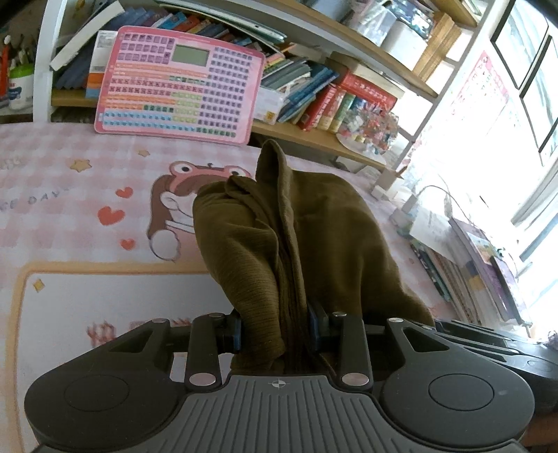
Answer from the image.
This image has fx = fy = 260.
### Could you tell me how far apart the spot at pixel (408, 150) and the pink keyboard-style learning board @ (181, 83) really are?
around 0.625 meters

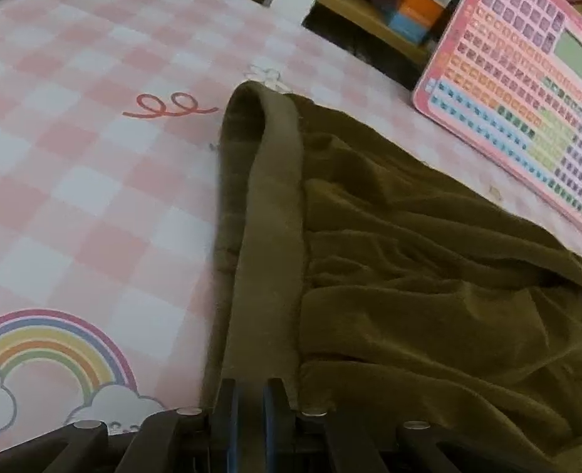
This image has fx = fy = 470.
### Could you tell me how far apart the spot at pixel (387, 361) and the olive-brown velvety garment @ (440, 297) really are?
around 0.045 meters

